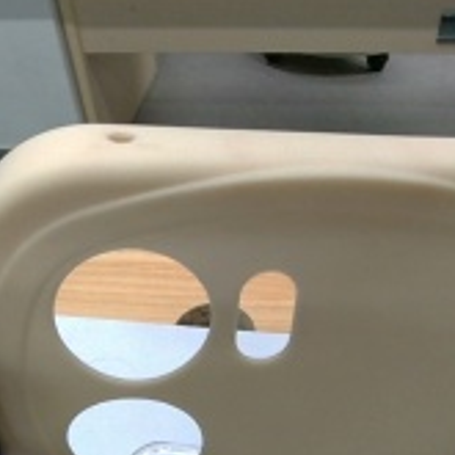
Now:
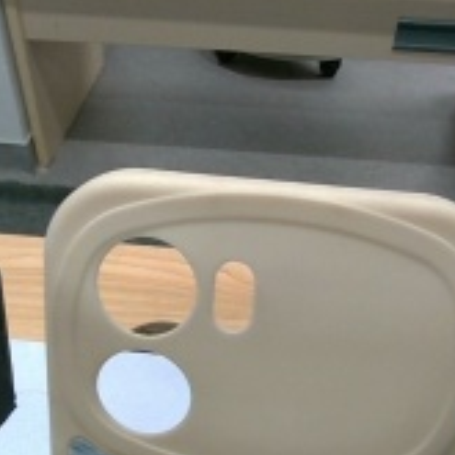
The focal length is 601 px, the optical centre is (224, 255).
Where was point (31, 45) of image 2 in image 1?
[89, 58]
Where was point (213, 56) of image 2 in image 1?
[262, 58]
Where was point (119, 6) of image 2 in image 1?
[170, 17]
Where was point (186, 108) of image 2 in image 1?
[236, 109]
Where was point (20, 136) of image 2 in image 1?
hidden
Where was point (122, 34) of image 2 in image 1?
[173, 43]
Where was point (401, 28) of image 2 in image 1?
[444, 21]
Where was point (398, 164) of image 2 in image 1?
hidden
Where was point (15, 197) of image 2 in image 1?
hidden
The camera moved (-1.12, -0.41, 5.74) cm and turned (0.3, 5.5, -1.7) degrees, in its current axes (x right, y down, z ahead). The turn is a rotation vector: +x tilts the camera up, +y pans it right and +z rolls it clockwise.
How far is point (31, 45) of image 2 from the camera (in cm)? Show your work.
Match in image 1: (89, 58)
Lens distortion: small
Without the rotation = (89, 58) rotated by (-0.3, -5.5, 1.7) degrees = (33, 51)
Disparity in y = 51 − 45 = 6 px, too small to triangulate
Estimated depth ≈ 133.2 cm
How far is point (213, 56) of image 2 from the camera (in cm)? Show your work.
Match in image 1: (262, 58)
Lens distortion: small
Without the rotation = (262, 58) rotated by (-0.3, -5.5, 1.7) degrees = (210, 62)
Disparity in y = 62 − 56 = 6 px, too small to triangulate
Estimated depth ≈ 201.5 cm
